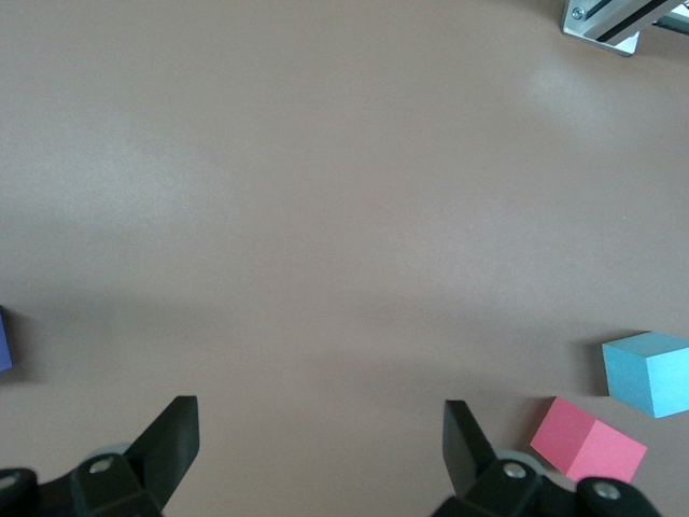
Operator: Find out if the point at 242,438 is farther than 0.3 m from the camera
Robot: yep
Operator: Find out if the point at 211,236 is farther than 0.3 m from the camera
Robot: yep
Operator: Find out if the point at 334,232 is farther than 0.6 m from the camera
Robot: nope
Operator: Find out if the point at 665,105 is farther than 0.2 m from the camera
Robot: yep
Operator: Find out if the point at 249,450 is farther than 0.2 m from the camera
Robot: yep
Operator: Find out if the point at 93,56 is farther than 0.2 m from the camera
Robot: yep
Operator: What is the depth value of the point at 324,157? Tell me briefly.
Robot: The camera is separated from the point at 324,157 by 0.398 m.
Operator: What's the length of the vector from the point at 324,157 to the point at 665,105? Tell me briefly.
Robot: Taking depth into account, the point at 324,157 and the point at 665,105 are 0.364 m apart.
